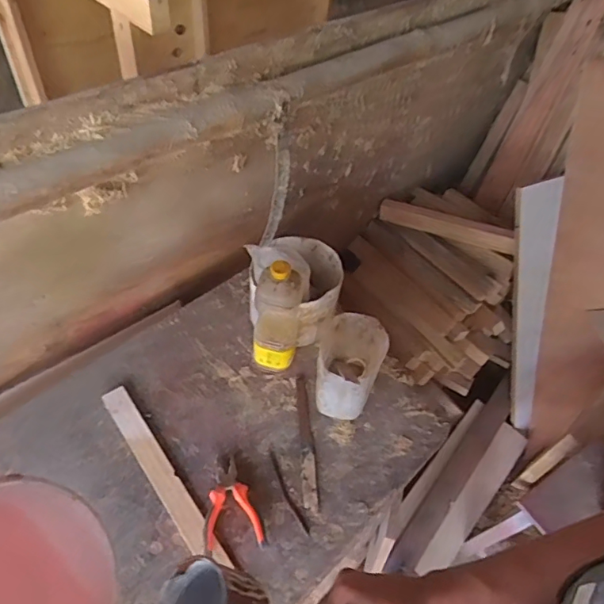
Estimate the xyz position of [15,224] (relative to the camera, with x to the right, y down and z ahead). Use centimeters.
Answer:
(-40.7, -11.0, 72.3)

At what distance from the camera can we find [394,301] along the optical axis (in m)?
1.492

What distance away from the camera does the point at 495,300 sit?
1.532 metres

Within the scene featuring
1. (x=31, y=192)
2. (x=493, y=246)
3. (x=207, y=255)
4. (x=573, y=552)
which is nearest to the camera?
(x=573, y=552)

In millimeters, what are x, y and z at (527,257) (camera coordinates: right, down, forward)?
(668, -133, 1507)

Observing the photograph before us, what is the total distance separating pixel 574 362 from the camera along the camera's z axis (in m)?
1.631

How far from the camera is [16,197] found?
2.112 ft

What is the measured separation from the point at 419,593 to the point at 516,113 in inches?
60.73

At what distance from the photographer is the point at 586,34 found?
1.380 meters

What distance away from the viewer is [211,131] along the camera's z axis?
2.547 ft

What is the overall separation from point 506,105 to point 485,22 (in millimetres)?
491

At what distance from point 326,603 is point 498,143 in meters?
1.566

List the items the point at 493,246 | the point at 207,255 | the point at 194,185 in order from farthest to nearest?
the point at 493,246
the point at 207,255
the point at 194,185

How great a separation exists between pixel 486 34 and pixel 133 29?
78.7cm

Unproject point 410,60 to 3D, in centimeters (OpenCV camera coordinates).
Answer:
(22.7, -50.7, 107.1)

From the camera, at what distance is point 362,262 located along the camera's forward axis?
5.442 ft

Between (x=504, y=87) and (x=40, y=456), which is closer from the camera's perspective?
(x=40, y=456)

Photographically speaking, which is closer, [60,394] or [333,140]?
[60,394]

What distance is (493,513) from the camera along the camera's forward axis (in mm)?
1620

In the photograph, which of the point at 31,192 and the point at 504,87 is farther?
the point at 504,87

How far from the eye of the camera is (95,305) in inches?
38.50

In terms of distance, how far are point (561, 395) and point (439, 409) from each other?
3.057 ft

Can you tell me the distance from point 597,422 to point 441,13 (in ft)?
3.498
